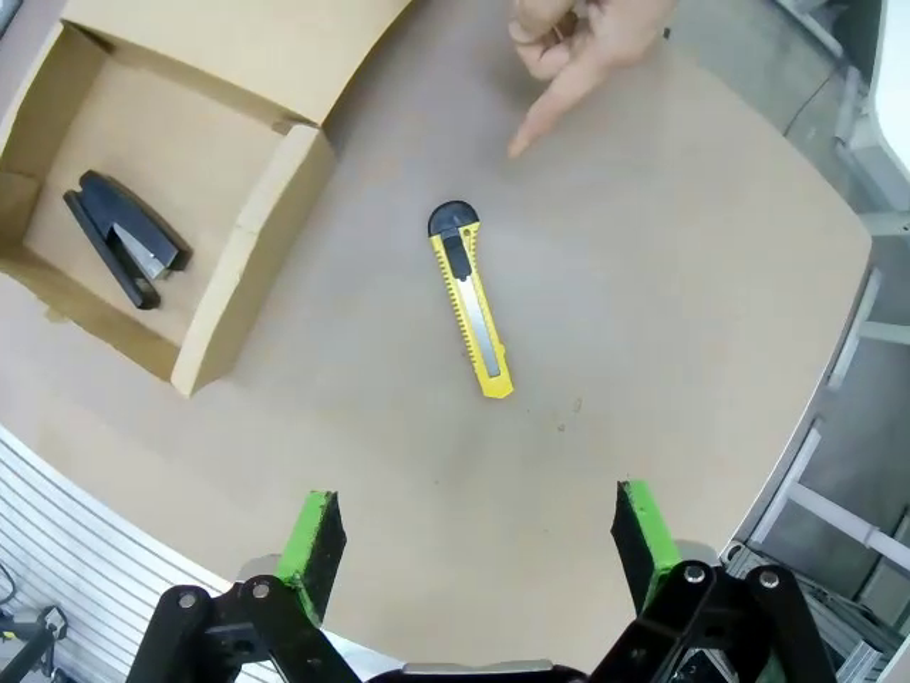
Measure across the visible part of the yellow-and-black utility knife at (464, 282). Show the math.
Real span ≈ 14.6 cm
Opposite edges: (448, 201), (488, 397)
Span in pixels = √((488 − 448)² + (397 − 201)²) = 200 px
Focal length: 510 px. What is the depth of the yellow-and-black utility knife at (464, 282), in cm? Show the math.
Distance from the camera = focal length × real span / span in pixels = 510 × 14.6 / 200 = 37.2 cm
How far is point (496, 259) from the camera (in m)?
0.372
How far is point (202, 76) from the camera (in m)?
0.273
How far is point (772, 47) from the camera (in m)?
1.135
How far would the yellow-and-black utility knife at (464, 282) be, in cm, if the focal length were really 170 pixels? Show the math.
Distance from the camera = focal length × real span / span in pixels = 170 × 14.6 / 200 = 12.4 cm
